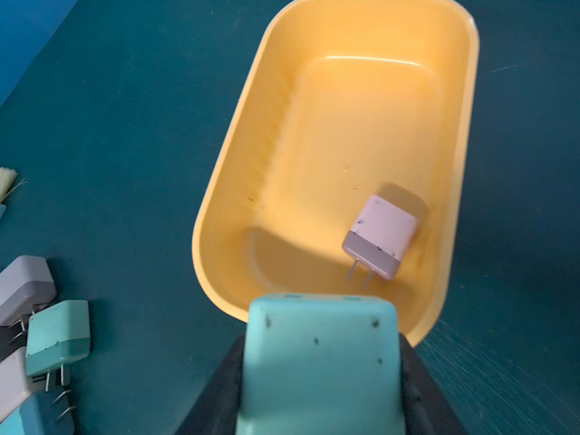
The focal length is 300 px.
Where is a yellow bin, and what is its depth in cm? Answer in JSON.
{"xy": [233, 140], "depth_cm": 23.1}
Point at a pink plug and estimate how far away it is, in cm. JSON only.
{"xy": [383, 232], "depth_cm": 22.1}
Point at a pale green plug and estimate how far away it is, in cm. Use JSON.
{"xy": [321, 372], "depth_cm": 8.0}
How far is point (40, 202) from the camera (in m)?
0.337
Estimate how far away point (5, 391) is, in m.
0.247
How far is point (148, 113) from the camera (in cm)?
34.6
